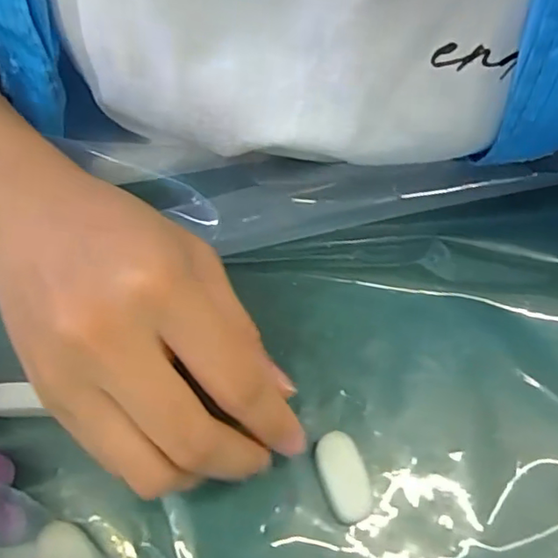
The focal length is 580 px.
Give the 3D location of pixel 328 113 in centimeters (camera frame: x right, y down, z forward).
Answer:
(1.8, -5.9, 20.7)

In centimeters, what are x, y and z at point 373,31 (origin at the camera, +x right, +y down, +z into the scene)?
(3.0, -7.9, 18.6)

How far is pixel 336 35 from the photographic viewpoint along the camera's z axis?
189mm

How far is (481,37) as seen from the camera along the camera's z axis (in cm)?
18.4

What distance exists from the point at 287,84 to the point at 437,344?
5.06 inches

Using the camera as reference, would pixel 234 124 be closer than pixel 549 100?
No

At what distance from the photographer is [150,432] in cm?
17.6

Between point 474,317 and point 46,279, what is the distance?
17.9 centimetres

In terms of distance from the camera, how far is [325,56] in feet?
0.64

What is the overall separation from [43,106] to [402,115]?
0.568 ft

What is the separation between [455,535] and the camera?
218 mm

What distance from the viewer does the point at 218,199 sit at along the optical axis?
257mm

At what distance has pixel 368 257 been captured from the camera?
26.2 centimetres

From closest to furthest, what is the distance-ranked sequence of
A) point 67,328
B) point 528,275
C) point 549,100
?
point 67,328 → point 549,100 → point 528,275

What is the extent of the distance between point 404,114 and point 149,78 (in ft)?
0.32

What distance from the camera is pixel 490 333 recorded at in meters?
0.26

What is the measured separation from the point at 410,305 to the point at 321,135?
0.09 meters

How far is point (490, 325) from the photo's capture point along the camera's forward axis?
257mm

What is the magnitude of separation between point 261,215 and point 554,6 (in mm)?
138

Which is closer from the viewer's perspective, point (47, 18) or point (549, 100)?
point (549, 100)

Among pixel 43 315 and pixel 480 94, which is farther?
pixel 480 94

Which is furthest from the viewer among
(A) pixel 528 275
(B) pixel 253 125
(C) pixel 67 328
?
(A) pixel 528 275

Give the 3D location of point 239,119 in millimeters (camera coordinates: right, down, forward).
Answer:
(-15, -59, 214)
